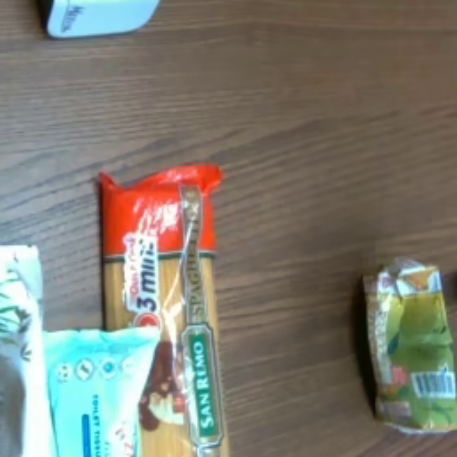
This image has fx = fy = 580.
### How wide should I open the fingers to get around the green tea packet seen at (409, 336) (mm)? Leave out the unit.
60

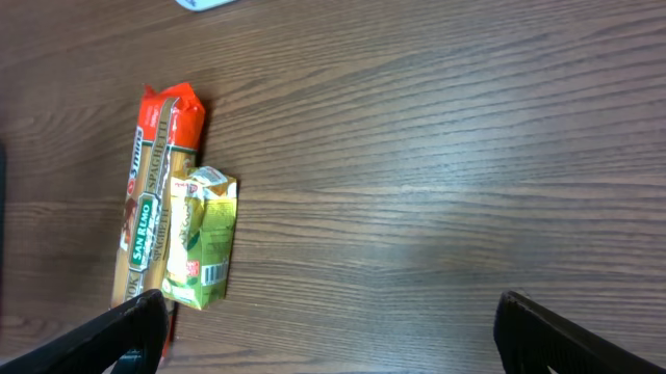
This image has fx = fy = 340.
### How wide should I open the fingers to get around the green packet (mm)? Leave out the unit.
61

